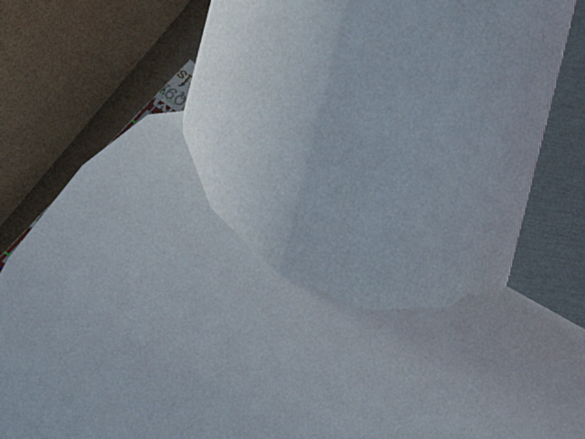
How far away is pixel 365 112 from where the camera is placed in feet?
0.477

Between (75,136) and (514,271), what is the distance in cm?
25.4

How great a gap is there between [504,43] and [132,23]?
43.8 centimetres

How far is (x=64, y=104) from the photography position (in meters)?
0.543

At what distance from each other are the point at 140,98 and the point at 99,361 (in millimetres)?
460

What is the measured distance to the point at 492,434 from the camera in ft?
0.448

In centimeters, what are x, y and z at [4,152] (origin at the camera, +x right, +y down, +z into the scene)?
(-14.4, -3.4, 51.1)

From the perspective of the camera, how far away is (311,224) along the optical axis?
0.477 ft

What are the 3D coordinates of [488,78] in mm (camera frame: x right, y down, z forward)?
(29, -21, 150)

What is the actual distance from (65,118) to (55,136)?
0.011m

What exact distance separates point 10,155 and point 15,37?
0.076 meters

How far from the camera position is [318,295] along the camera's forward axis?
0.144 meters

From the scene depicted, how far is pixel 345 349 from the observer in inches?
5.54

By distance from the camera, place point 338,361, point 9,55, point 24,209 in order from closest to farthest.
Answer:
point 338,361
point 9,55
point 24,209

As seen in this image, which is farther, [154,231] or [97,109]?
[97,109]

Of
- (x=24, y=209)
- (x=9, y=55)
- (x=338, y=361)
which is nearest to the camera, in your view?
(x=338, y=361)

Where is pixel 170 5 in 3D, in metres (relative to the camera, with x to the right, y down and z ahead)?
(-0.071, -0.125, 0.597)

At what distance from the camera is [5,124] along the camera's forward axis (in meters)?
0.498

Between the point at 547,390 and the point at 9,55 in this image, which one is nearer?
the point at 547,390

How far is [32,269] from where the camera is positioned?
0.144 meters

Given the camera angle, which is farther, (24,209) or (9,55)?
(24,209)

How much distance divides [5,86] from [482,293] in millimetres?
370

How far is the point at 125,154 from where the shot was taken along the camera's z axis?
0.510 ft
